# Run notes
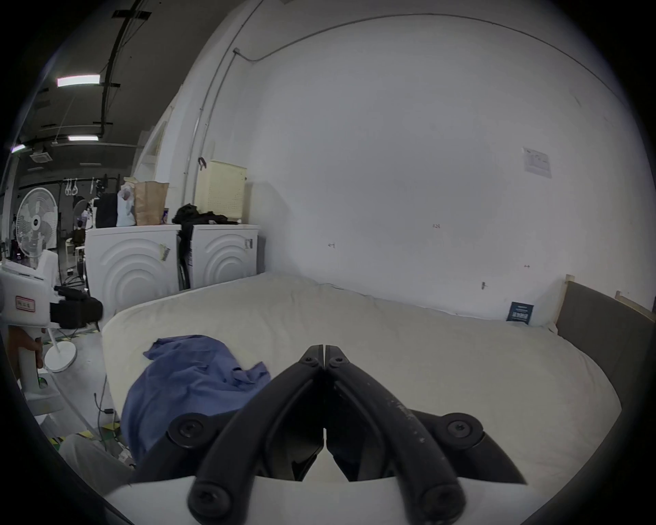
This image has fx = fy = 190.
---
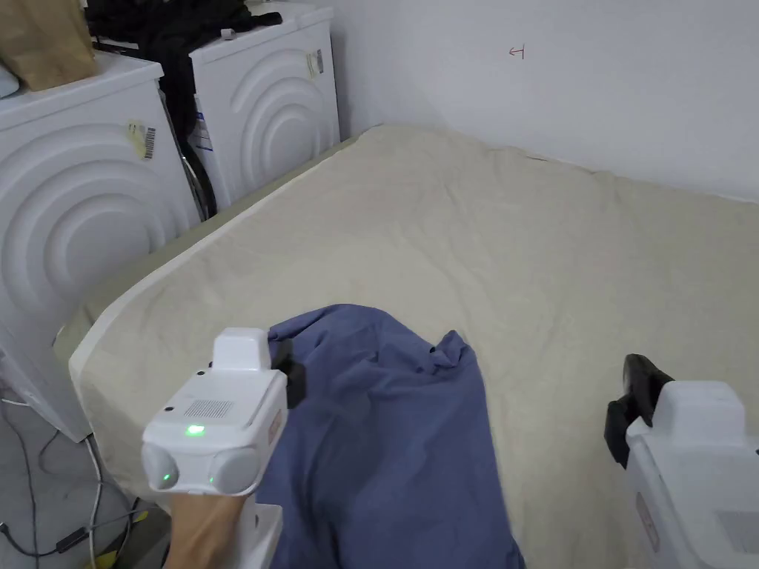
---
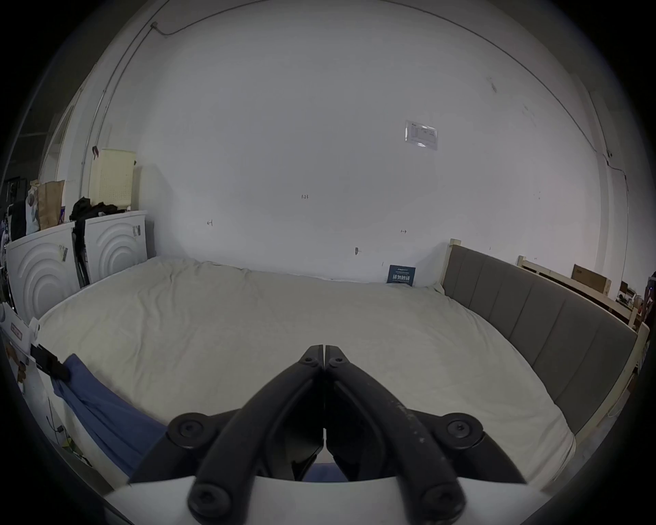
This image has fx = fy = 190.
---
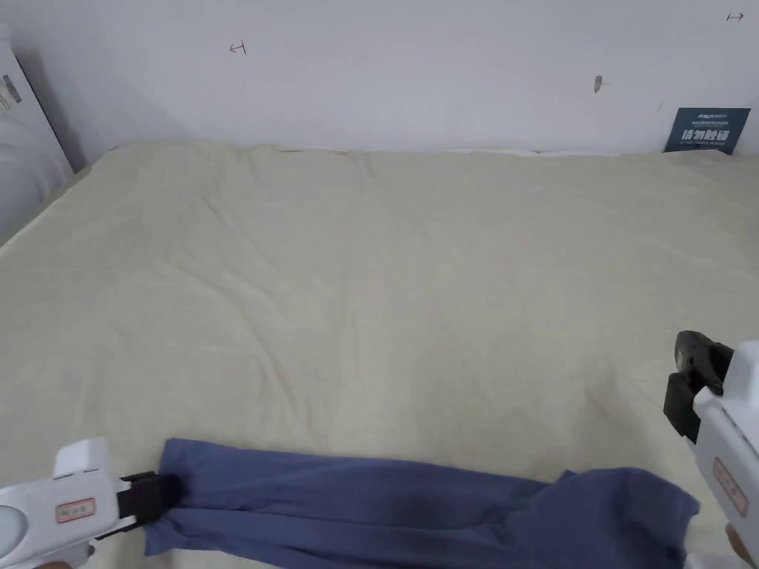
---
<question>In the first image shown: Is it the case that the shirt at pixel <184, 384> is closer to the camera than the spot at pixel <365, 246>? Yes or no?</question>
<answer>yes</answer>
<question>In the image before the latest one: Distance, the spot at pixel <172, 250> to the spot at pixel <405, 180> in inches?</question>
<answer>68.1 in</answer>
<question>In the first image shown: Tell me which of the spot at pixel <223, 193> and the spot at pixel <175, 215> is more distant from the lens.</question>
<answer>the spot at pixel <223, 193></answer>
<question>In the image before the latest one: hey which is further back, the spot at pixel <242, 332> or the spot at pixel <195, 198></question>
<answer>the spot at pixel <195, 198></answer>
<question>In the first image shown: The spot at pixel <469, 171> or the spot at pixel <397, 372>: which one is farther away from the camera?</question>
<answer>the spot at pixel <469, 171></answer>
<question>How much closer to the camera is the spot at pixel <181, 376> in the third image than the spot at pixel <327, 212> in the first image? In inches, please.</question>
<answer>38.3 in</answer>
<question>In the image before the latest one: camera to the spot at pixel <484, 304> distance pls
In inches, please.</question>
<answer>26.6 in</answer>
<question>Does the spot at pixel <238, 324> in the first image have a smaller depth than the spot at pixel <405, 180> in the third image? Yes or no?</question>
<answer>yes</answer>
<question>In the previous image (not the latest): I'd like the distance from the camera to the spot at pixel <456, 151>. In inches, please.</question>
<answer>38.1 in</answer>
